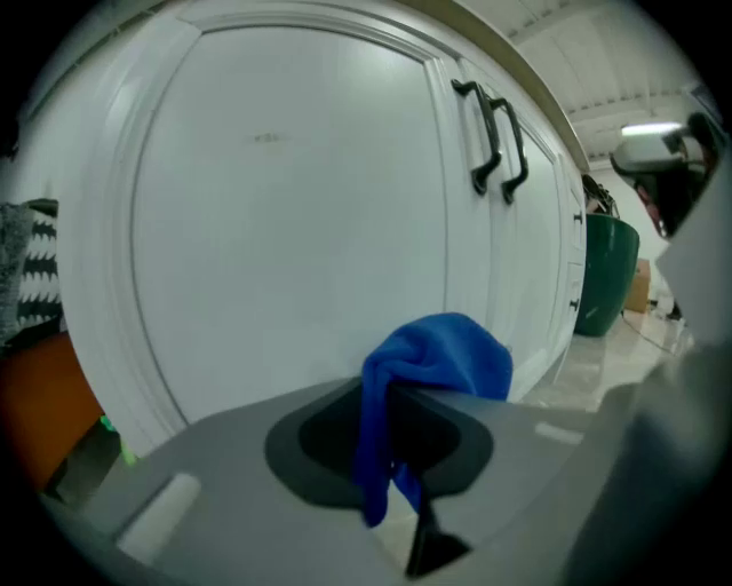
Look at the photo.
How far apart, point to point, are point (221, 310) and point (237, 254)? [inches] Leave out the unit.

1.0

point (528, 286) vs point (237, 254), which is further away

point (528, 286)

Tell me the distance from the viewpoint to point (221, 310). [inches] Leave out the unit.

2.4

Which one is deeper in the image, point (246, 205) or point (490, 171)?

point (490, 171)

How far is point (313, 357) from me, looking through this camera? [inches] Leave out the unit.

3.1

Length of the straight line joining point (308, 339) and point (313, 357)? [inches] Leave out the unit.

0.4

